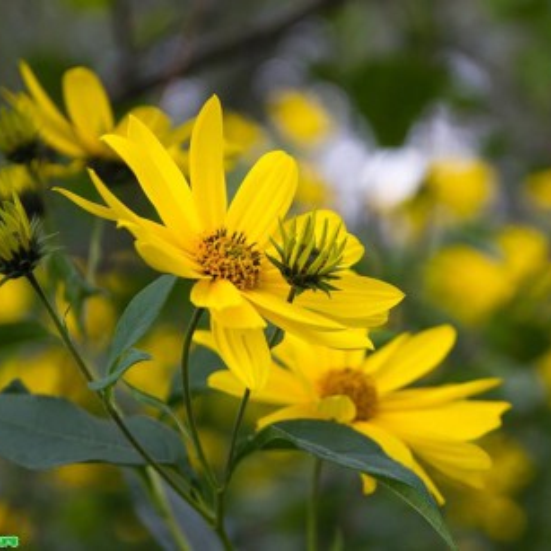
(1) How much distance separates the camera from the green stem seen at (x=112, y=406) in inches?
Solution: Approx. 14.4 inches.
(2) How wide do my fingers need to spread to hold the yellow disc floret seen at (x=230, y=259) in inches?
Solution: Approx. 0.6 inches.
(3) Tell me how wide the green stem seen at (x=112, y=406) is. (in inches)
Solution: Approx. 0.1 inches.
